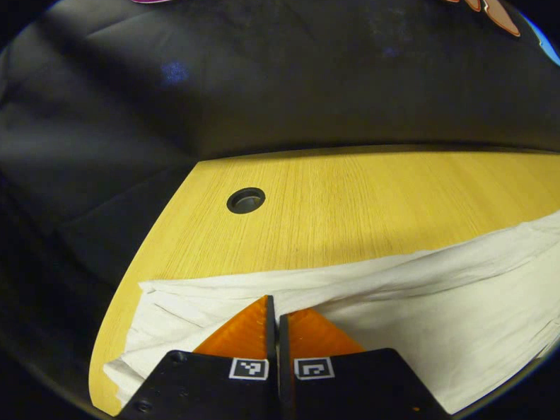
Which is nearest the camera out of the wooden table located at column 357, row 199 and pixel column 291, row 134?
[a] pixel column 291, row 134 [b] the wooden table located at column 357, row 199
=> b
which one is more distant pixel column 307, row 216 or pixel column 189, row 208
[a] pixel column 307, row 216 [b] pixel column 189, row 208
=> b
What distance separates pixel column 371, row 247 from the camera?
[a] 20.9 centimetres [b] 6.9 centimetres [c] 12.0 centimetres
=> a
